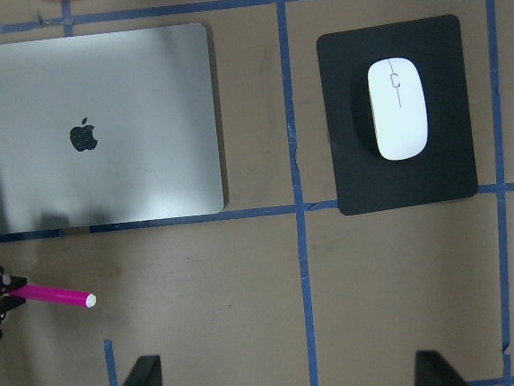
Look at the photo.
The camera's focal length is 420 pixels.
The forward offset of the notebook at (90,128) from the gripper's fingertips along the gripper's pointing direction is 13.0 in.
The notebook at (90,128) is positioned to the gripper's left.
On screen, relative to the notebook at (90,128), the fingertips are lower.
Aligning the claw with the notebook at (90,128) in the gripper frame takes 7.9 in left and 4.6 in up.
